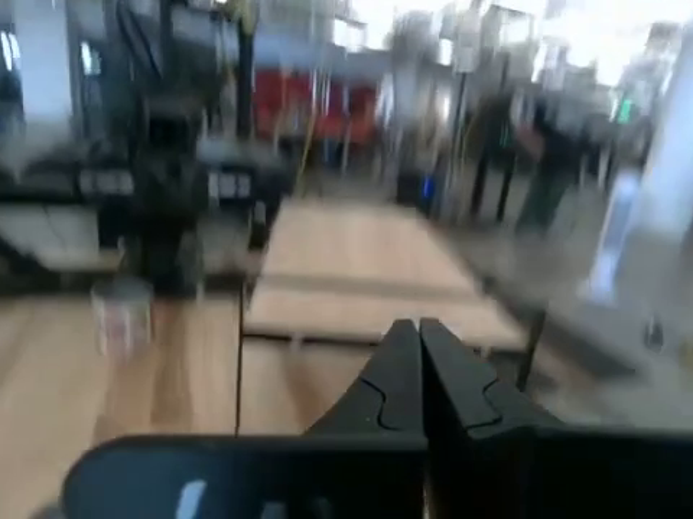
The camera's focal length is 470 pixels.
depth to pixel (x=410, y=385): 3 inches
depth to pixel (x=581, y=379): 88 inches
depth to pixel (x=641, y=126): 151 inches
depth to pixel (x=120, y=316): 20 inches
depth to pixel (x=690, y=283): 150 inches
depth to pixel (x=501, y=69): 155 inches
